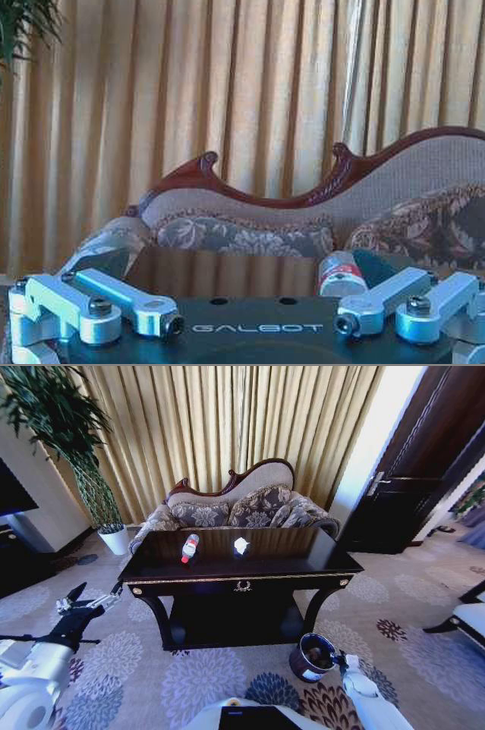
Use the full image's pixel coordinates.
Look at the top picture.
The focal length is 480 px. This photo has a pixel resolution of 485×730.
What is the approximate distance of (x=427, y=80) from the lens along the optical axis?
262.1cm

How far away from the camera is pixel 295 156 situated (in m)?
2.613

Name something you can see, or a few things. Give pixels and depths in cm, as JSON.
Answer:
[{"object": "red label", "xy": [343, 273], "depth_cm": 65.4}]

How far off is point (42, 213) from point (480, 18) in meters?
2.620

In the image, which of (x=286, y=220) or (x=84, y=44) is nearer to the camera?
(x=286, y=220)

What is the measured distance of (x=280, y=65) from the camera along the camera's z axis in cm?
252.6

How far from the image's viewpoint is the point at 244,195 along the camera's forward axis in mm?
2083

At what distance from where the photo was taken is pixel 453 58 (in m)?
2.616

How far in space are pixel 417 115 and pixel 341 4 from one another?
0.744m

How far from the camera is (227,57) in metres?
2.508

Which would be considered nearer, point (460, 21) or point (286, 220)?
point (286, 220)

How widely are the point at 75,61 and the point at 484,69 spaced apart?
7.305ft

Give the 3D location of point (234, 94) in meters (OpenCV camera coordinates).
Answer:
(-0.048, -0.471, 2.542)

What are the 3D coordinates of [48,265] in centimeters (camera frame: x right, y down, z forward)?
(-104.6, 44.9, 254.9)

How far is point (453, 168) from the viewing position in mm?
2037

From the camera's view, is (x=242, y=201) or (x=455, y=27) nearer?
(x=242, y=201)

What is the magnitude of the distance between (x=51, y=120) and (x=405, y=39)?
77.57 inches

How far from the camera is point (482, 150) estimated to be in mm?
2073
